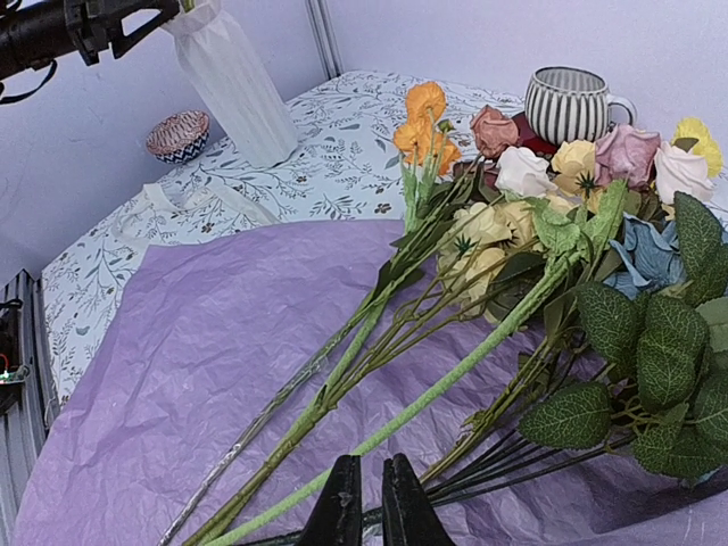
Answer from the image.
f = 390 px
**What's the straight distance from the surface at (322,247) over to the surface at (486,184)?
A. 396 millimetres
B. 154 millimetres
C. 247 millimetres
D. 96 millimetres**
B

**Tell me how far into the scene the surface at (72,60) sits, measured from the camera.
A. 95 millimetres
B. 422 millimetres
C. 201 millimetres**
B

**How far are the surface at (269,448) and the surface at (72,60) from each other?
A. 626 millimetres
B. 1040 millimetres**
A

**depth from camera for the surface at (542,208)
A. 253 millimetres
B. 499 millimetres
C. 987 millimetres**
A

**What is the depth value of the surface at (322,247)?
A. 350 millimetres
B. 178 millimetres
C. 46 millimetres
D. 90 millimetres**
A

